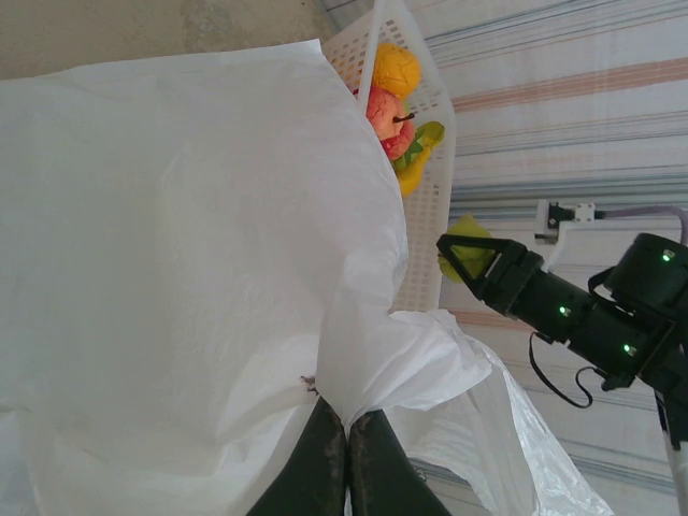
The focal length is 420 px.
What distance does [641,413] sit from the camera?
670 millimetres

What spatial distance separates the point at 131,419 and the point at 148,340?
0.155 ft

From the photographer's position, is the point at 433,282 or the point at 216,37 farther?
the point at 433,282

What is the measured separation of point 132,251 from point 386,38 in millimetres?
349

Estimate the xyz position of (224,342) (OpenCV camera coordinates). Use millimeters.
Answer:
(-77, 58, 279)

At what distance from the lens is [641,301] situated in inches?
13.99

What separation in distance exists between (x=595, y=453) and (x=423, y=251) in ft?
1.545

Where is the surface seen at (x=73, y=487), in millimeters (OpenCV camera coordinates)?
(-140, 122, 218)

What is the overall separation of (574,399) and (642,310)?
43.7 cm

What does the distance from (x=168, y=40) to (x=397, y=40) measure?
0.831 ft

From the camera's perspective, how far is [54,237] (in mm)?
243

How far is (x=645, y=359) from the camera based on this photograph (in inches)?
13.82

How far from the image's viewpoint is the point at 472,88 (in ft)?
2.041

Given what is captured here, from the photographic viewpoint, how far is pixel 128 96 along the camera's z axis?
11.01 inches

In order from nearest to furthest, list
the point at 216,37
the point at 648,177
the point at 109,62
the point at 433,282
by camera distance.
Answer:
the point at 109,62, the point at 216,37, the point at 433,282, the point at 648,177

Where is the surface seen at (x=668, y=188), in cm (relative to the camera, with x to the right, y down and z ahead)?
(58.3, -11.8, 73.6)

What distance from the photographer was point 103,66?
0.887ft

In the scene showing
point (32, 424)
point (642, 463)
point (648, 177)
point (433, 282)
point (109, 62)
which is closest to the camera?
point (32, 424)

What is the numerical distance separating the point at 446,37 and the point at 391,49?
0.504 ft

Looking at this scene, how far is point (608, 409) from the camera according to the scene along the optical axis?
691 millimetres

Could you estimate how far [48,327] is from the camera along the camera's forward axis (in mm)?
235

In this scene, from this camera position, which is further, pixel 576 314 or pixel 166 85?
pixel 576 314

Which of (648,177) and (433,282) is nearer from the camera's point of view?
(433,282)
